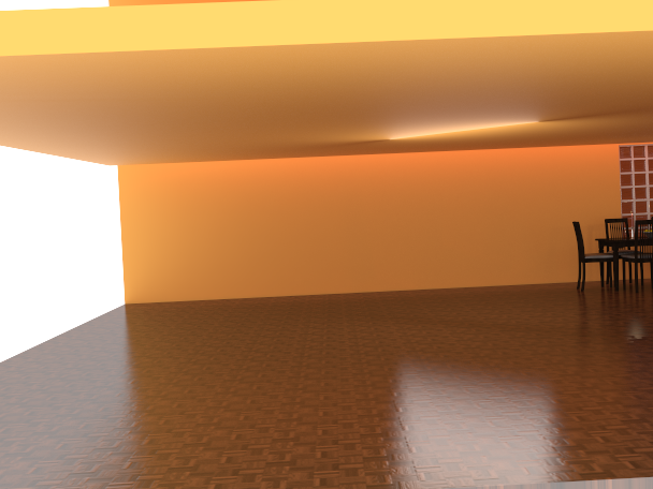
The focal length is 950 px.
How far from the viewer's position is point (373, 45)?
12.0 ft

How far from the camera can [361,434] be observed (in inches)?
180

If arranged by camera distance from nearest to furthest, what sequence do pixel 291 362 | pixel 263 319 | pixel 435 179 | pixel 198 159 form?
1. pixel 291 362
2. pixel 263 319
3. pixel 198 159
4. pixel 435 179

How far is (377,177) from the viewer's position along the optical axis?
39.3 ft

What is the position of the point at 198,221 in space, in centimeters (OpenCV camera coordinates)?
(-160, -29, 1201)

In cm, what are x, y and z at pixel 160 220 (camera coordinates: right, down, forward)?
(-207, -30, 1201)

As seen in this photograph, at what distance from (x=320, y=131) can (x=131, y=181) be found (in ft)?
16.1

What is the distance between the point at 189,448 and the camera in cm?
448

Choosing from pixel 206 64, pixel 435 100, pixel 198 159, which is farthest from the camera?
pixel 198 159

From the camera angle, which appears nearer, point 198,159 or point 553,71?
point 553,71

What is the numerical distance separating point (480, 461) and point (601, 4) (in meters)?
1.91

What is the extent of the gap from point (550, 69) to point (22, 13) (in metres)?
2.41

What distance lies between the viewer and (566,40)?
3713 millimetres

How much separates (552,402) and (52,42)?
10.2 ft

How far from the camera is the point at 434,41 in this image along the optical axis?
3621mm

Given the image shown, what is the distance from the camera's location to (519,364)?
6.27 metres

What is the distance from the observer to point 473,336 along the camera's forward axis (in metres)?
7.67

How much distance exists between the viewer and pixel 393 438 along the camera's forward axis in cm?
447

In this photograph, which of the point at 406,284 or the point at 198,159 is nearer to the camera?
the point at 198,159

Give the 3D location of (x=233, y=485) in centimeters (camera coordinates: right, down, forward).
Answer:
(-37, 97, 385)

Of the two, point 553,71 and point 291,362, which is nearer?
point 553,71

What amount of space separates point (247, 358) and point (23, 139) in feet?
7.84

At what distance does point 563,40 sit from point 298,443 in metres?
2.18
